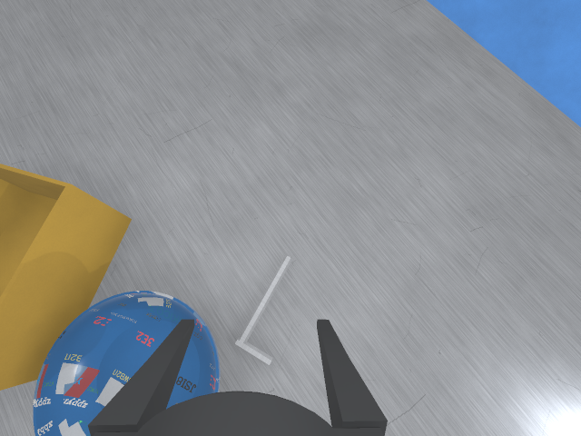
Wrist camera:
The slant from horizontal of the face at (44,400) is 80 deg.
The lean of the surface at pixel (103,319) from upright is 36 deg.
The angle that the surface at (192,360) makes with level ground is 0 deg.
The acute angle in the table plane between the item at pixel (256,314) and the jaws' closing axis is 61 deg.
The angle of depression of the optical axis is 72 deg.
